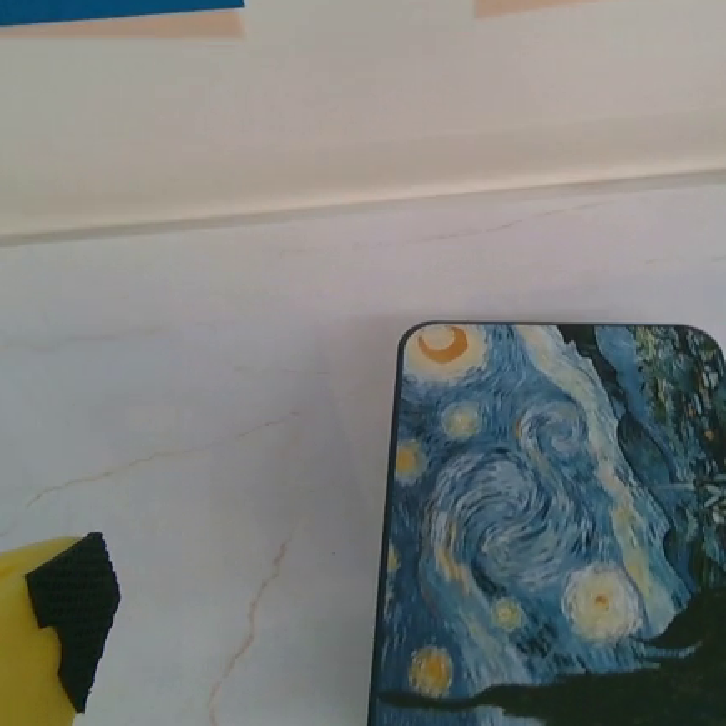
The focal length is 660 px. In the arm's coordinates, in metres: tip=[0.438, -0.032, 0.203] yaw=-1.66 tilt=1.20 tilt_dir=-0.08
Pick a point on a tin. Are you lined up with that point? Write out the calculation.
Tin: pixel (573, 509)
Spot straight below the gripper: below the image
Offset right in the image ≈ 0.045 m
Offset up in the image ≈ 0.065 m
Image right, in the arm's axes = (cos(yaw), sin(yaw)) = (cos(-1.66), sin(-1.66)) = (-0.089, -0.996)
Image up, in the arm's axes = (-sin(yaw), cos(yaw)) = (0.996, -0.089)
Move = offset right · image right + offset up · image up = 0.045 · (-0.089, -0.996) + 0.065 · (0.996, -0.089) = (0.061, -0.051) m
Goal = tip + move = (0.438, -0.032) + (0.061, -0.051) = (0.499, -0.083) m
Length of the move = √(0.061² + (-0.051)²) = 0.080 m
Lined up (within 0.02 m)? 0.080 ≥ 0.02, so no
